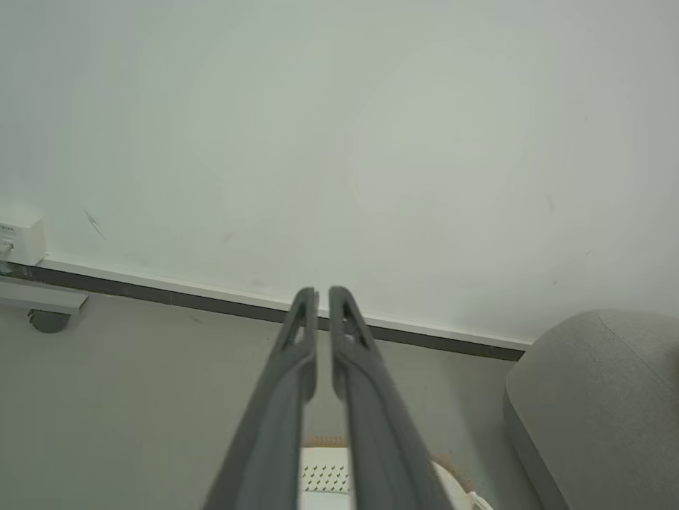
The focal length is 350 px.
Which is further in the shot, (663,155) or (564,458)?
(663,155)

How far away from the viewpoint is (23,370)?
52.7cm

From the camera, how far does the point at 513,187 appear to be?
27.61 inches

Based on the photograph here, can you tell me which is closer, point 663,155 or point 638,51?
point 638,51

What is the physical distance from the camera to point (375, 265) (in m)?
0.76

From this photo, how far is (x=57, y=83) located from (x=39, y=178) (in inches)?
7.23

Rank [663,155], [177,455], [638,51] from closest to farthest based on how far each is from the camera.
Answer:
[177,455] < [638,51] < [663,155]

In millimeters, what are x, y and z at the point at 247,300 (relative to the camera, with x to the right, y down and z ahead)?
(-207, 104, 763)

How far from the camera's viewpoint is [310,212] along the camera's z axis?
68.8 centimetres

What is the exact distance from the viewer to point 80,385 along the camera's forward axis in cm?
53.8

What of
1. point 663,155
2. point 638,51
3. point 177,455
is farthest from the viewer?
point 663,155

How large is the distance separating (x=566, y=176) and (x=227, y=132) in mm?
650

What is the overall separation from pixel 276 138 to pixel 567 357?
61.4cm

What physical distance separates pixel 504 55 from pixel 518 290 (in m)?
0.50

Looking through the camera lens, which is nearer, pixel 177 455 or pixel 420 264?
pixel 177 455

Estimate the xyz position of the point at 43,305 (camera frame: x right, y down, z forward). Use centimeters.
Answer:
(-53.7, 9.1, 57.2)

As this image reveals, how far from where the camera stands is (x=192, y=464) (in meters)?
0.49

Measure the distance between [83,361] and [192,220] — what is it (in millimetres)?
327

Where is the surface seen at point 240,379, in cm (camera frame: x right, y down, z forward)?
(-19.1, 24.3, 65.0)

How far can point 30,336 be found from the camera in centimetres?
58.5

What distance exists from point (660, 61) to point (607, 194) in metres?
0.24

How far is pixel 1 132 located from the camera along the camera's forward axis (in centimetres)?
55.5

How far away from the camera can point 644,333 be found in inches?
20.80
